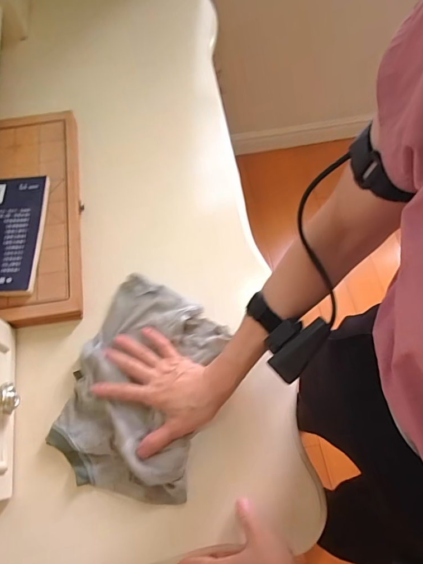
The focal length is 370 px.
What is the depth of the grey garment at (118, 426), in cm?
45.1
